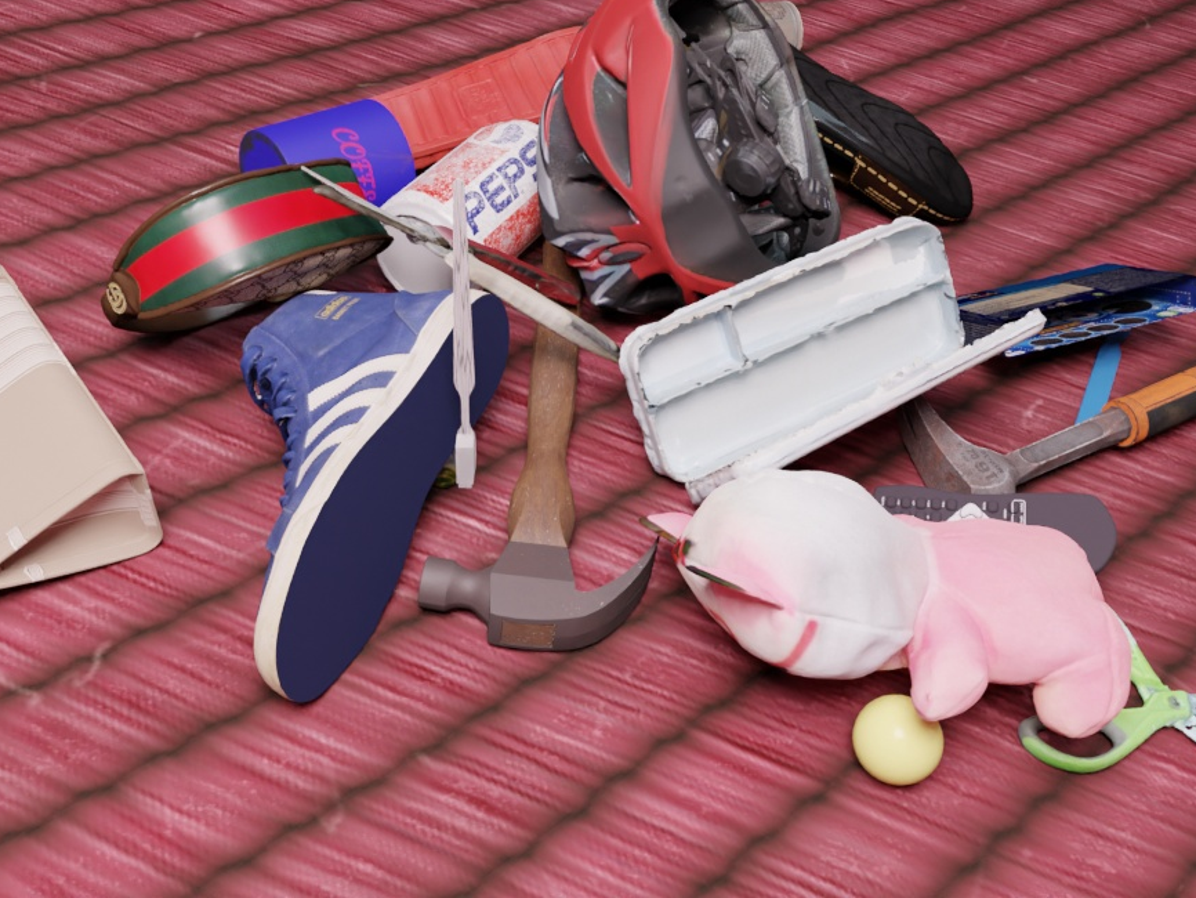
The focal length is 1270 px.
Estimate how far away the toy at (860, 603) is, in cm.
58.3
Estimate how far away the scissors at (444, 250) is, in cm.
69.4
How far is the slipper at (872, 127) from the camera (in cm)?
94.7
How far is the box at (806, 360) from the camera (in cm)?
66.9
